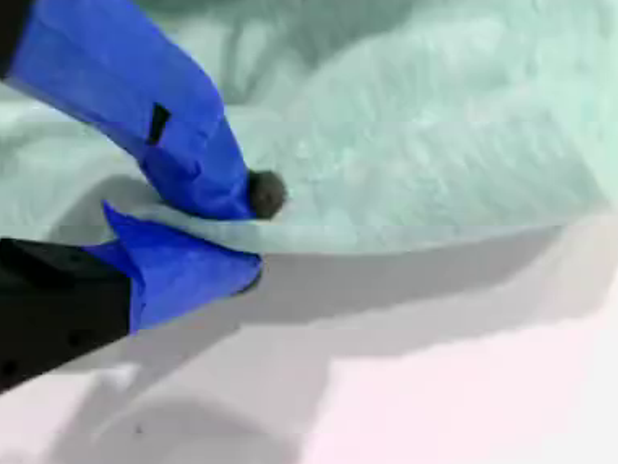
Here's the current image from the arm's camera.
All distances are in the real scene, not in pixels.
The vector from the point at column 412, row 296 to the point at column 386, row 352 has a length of 14 millimetres.
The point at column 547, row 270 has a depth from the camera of 136 millimetres.
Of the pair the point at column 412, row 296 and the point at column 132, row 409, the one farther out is the point at column 132, row 409.
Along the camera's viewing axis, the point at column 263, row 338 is 160 millimetres out.
